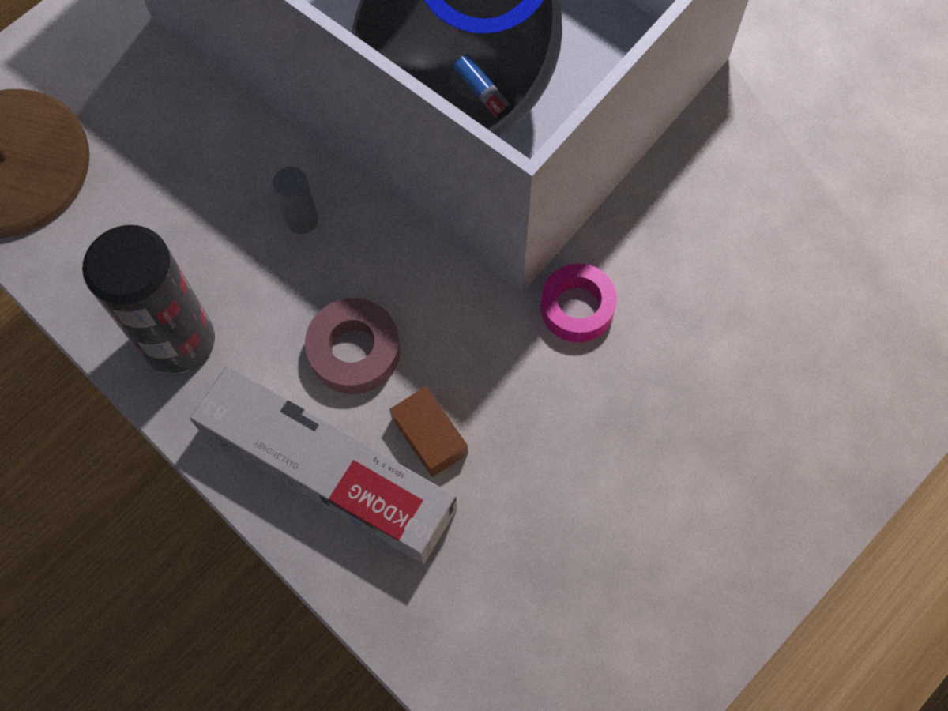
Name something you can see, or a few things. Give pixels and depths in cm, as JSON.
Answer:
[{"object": "block", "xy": [429, 431], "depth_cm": 76.8}, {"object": "cylinder", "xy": [295, 200], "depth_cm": 79.8}]

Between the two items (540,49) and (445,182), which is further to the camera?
(540,49)

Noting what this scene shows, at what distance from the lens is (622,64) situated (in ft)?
2.28

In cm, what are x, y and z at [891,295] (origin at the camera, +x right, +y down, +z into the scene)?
(30.2, -4.4, 82.5)

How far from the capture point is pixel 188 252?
84.1 cm

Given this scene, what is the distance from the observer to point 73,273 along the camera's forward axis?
836 millimetres

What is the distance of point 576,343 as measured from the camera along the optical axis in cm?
81.4

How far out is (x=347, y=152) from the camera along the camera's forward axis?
850 millimetres

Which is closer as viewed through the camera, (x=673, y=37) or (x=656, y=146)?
(x=673, y=37)

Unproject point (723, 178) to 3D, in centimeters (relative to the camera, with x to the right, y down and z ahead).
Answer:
(18.8, -13.3, 86.0)

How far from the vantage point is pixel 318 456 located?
2.452 feet

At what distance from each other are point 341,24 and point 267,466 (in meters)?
0.37

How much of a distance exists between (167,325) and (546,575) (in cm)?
29.6

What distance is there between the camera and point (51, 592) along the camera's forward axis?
1490 millimetres

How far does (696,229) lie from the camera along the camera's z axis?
2.773 ft

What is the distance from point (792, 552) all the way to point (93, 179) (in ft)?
1.89

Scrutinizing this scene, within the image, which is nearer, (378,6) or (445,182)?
(445,182)

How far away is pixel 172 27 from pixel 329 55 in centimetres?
22.9
